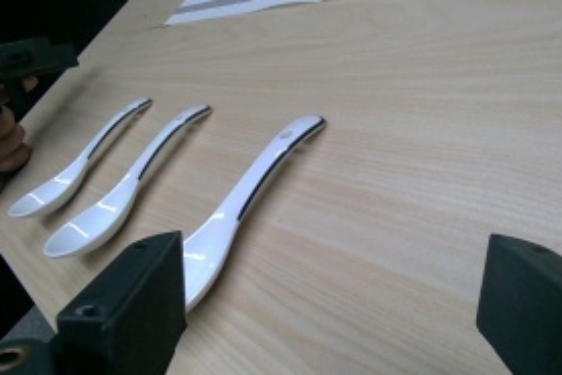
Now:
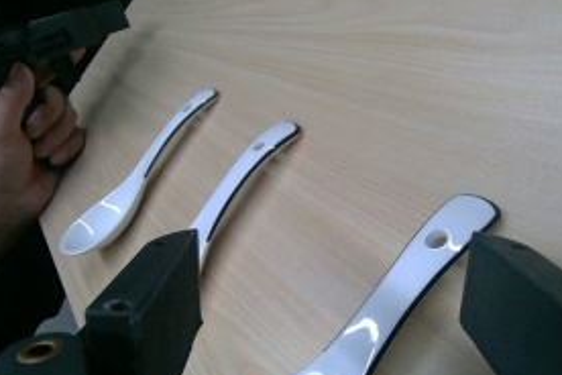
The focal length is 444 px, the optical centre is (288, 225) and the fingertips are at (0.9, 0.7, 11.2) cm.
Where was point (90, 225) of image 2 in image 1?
[38, 195]
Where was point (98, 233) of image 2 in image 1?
[45, 200]
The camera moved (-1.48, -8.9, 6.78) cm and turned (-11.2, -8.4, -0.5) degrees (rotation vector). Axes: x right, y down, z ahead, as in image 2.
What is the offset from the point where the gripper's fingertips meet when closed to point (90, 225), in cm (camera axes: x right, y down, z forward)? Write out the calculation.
Match in image 1: (38, 195)
Lens distortion: small
Without the rotation = (38, 195) rotated by (11.2, 8.4, 0.5) degrees = (112, 109)
Parallax in y = 109 - 225 = -116 px
Pixels from centre = 109 - 225 = -116 px
Depth = (focal length * move down - pixels from centre * move ahead) / parallax = (444 * (-8.9) - (-116) * 6.78) / (-116) = (-3951.6 - (-786.48)) / (-116) = -3165.12 / (-116) = 27.3 cm
Right of the camera = (x - centre x) * depth / focal length = (90 - 288) * 27.3 / 444 = -12.2 cm
Down from the camera = (y - centre y) * depth / focal length = (225 - 225) * 27.3 / 444 = 0.0 cm
From the fingertips = (right, down, depth) - fingertips = (-12.2, 0.0, 27.3) - (0.9, 0.7, 11.2) = (-13.1, -0.7, 16.1) cm
Between the fingers? no
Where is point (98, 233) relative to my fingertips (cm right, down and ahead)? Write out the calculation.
Match in image 1: (45, 200)
Lens distortion: small
Without the rotation = (45, 200) rotated by (11.2, 8.4, 0.5) degrees = (119, 114)
Parallax in y = 114 - 233 = -119 px
Pixels from centre = 114 - 225 = -111 px
Depth = (focal length * move down - pixels from centre * move ahead) / parallax = (444 * (-8.9) - (-111) * 6.78) / (-119) = (-3951.6 - (-752.58)) / (-119) = -3199.02 / (-119) = 26.9 cm
Right of the camera = (x - centre x) * depth / focal length = (98 - 288) * 26.9 / 444 = -11.5 cm
Down from the camera = (y - centre y) * depth / focal length = (233 - 225) * 26.9 / 444 = 0.5 cm
From the fingertips = (right, down, depth) - fingertips = (-11.5, 0.5, 26.9) - (0.9, 0.7, 11.2) = (-12.4, -0.2, 15.7) cm
Between the fingers? no
